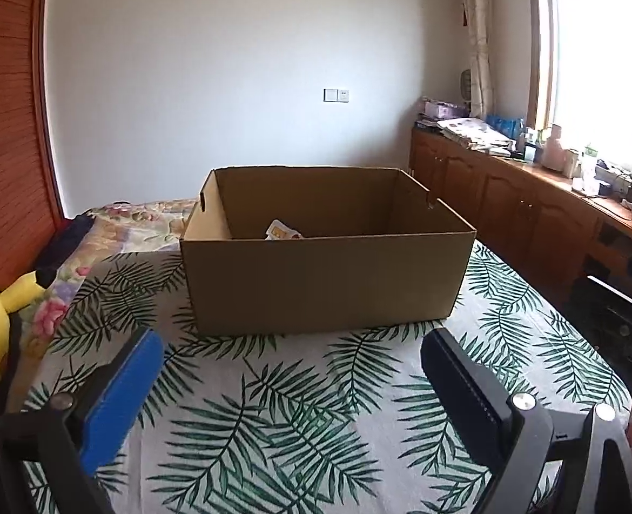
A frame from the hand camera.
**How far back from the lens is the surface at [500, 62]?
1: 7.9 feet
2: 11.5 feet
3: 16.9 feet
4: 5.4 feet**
4: 5.4 feet

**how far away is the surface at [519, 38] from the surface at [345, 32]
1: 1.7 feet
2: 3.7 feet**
2: 3.7 feet

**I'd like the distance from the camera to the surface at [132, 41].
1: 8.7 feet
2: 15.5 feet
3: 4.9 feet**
3: 4.9 feet

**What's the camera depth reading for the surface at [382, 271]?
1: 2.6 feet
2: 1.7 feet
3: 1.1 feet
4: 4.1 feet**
3: 1.1 feet

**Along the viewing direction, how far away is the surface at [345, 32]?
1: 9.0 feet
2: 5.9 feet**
2: 5.9 feet

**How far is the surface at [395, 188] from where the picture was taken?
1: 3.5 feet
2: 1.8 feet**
2: 1.8 feet

